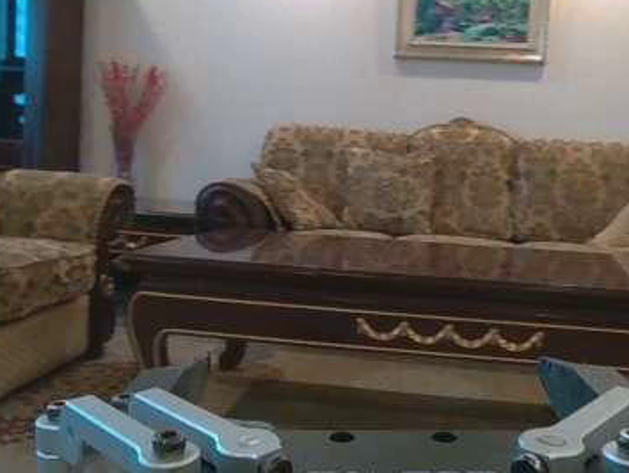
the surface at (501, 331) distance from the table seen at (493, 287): 0.12 m
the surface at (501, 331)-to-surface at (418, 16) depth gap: 1.99 m
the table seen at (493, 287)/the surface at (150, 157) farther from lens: The surface at (150, 157)
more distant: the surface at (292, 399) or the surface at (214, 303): The surface at (292, 399)
